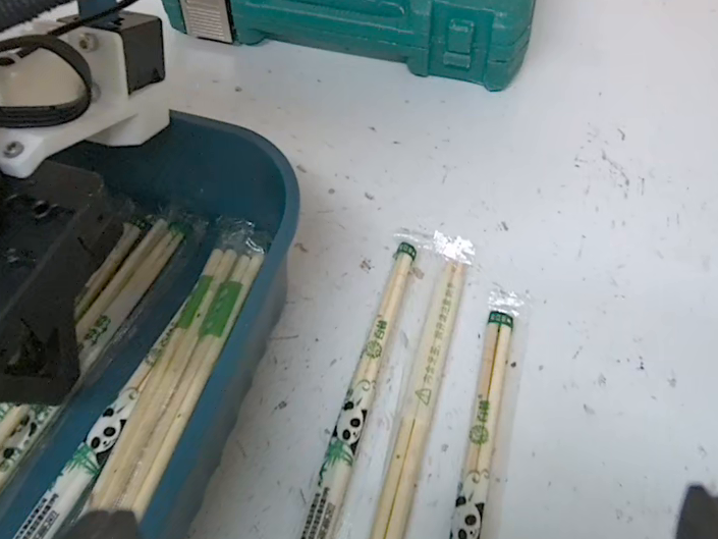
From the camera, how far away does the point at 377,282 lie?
344 millimetres

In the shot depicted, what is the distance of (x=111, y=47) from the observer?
0.260m

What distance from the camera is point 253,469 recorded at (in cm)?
29.3

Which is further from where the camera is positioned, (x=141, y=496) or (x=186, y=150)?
(x=186, y=150)

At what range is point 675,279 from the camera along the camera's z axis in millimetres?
344

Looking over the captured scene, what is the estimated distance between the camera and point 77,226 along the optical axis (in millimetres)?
224

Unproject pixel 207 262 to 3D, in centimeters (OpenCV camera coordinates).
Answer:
(-7.4, -0.6, 34.6)

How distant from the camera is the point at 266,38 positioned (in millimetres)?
458

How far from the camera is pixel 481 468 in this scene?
286 millimetres

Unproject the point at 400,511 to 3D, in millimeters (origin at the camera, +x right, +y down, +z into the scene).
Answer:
(17, 85, 279)

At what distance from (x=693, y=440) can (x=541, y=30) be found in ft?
0.959

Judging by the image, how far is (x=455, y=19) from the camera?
0.404m

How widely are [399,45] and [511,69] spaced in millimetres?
74

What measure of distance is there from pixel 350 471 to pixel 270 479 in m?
0.032

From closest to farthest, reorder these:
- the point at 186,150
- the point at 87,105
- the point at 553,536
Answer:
the point at 87,105 → the point at 553,536 → the point at 186,150

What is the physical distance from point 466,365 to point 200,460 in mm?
127

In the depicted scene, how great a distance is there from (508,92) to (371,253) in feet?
0.510

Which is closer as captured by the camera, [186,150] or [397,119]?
[186,150]

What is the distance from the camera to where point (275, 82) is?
440 millimetres

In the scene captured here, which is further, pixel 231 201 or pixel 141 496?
pixel 231 201

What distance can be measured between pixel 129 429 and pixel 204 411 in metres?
0.063

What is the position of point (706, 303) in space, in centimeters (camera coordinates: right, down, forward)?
(17.3, 1.4, 33.6)

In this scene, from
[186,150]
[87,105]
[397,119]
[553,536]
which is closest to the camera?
[87,105]
